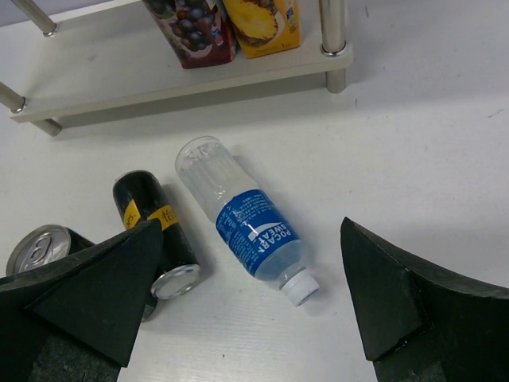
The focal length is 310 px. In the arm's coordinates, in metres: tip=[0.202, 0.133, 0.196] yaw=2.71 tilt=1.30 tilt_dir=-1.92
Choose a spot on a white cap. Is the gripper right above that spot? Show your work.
White cap: pixel (301, 286)
Going straight down, the gripper lands at: (300, 274)
Offset right in the image ≈ 0.000 m
Offset up in the image ≈ -0.011 m
Image right, in the arm's axes = (cos(yaw), sin(yaw)) = (cos(2.71), sin(2.71)) = (-0.908, 0.418)
Image up, in the arm's axes = (-sin(yaw), cos(yaw)) = (-0.418, -0.908)
Move = offset right * image right + offset up * image up = 0.000 * (-0.908, 0.418) + (-0.011) * (-0.418, -0.908) = (0.005, 0.010) m
New position = tip + move = (0.202, 0.133) + (0.005, 0.010) = (0.207, 0.143) m
Length of the move = sqrt(0.005^2 + 0.010^2) = 0.011 m
Lined up (within 0.02 m)? 0.011 < 0.02, so yes
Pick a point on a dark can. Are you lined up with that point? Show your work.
Dark can: pixel (140, 198)
Going straight down, the gripper lands at: (300, 274)
Offset right in the image ≈ -0.175 m
Offset up in the image ≈ 0.087 m
Image right, in the arm's axes = (cos(yaw), sin(yaw)) = (cos(2.71), sin(2.71)) = (-0.908, 0.418)
Image up, in the arm's axes = (-sin(yaw), cos(yaw)) = (-0.418, -0.908)
Move = offset right * image right + offset up * image up = -0.175 * (-0.908, 0.418) + 0.087 * (-0.418, -0.908) = (0.123, -0.152) m
New position = tip + move = (0.202, 0.133) + (0.123, -0.152) = (0.325, -0.019) m
Length of the move = sqrt(0.123^2 + (-0.152)^2) = 0.196 m
Lined up (within 0.02 m)? 0.196 >= 0.02, so no
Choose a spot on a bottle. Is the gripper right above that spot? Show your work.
Bottle: pixel (262, 239)
Going straight down, the gripper lands at: (300, 274)
Offset right in the image ≈ -0.030 m
Offset up in the image ≈ 0.029 m
Image right, in the arm's axes = (cos(yaw), sin(yaw)) = (cos(2.71), sin(2.71)) = (-0.908, 0.418)
Image up, in the arm's axes = (-sin(yaw), cos(yaw)) = (-0.418, -0.908)
Move = offset right * image right + offset up * image up = -0.030 * (-0.908, 0.418) + 0.029 * (-0.418, -0.908) = (0.015, -0.039) m
New position = tip + move = (0.202, 0.133) + (0.015, -0.039) = (0.217, 0.094) m
Length of the move = sqrt(0.015^2 + (-0.039)^2) = 0.042 m
Lined up (within 0.02 m)? 0.042 >= 0.02, so no
